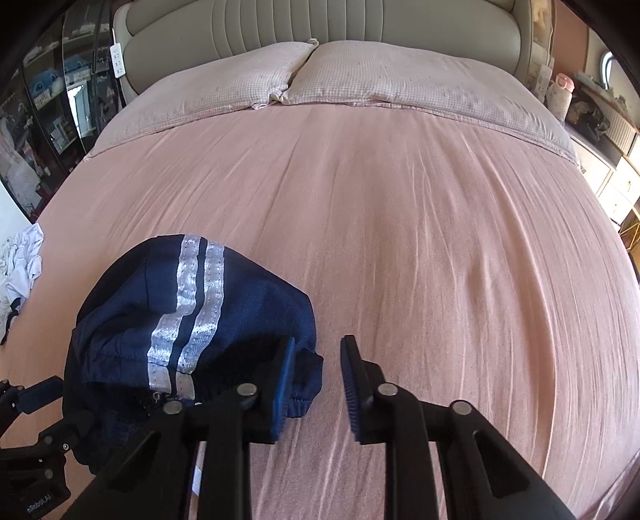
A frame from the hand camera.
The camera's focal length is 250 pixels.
- Give me the range from the camera to the point at column 457, row 91.
- About 32 cm
- What's the straight distance from the point at column 218, row 418 over to the point at column 245, row 221?
- About 19 cm
- the depth at the point at column 187, row 113?
- About 39 cm
